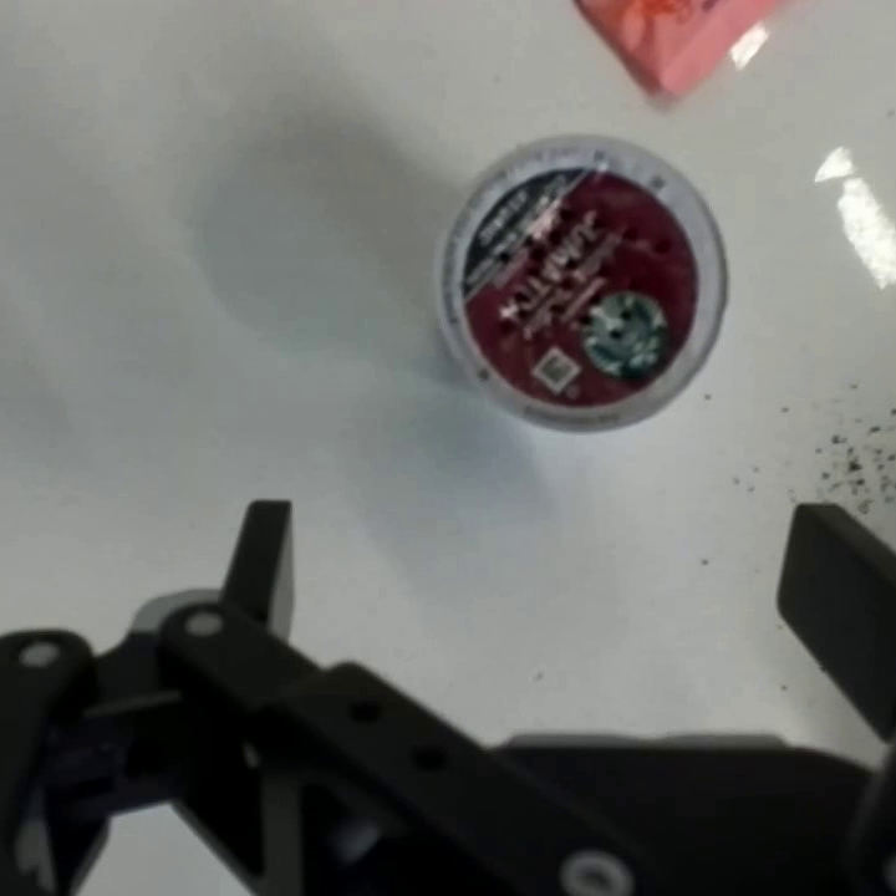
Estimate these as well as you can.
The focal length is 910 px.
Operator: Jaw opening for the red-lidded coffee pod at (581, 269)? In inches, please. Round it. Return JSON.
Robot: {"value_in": 2}
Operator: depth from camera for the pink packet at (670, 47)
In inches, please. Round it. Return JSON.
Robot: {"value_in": 8}
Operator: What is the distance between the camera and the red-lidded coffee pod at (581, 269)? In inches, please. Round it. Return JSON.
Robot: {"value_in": 6}
